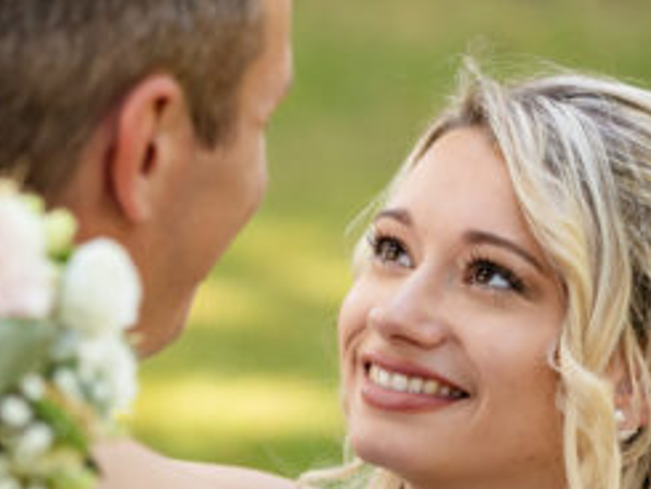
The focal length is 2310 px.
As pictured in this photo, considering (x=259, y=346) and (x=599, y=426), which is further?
(x=259, y=346)

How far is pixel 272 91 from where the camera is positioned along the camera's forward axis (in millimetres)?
2582

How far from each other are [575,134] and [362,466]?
2.72 feet

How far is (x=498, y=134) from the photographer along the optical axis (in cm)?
362

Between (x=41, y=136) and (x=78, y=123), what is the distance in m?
0.04

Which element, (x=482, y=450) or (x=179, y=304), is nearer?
(x=179, y=304)

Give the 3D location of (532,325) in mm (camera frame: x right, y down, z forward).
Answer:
(318, 124, 3559)

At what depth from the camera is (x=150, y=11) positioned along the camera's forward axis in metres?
2.36

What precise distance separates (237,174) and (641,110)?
129cm

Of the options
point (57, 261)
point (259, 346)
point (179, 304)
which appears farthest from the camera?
point (259, 346)

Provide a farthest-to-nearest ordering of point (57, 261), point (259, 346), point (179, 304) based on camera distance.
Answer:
point (259, 346) > point (179, 304) > point (57, 261)

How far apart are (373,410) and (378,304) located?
6.6 inches

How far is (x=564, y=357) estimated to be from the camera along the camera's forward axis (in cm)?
354

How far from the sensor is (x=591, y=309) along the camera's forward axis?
3558 millimetres

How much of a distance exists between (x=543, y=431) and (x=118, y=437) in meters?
1.45

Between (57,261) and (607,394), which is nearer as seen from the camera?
(57,261)

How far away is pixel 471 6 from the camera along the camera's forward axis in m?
16.8

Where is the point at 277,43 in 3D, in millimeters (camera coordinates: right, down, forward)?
(-53, -221, 2558)

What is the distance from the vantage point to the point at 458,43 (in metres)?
15.7

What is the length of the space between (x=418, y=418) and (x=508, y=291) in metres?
0.24

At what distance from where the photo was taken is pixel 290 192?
1280 cm

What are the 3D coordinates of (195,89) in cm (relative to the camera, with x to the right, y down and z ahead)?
(-14, -16, 244)

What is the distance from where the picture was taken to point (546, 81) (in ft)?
12.3
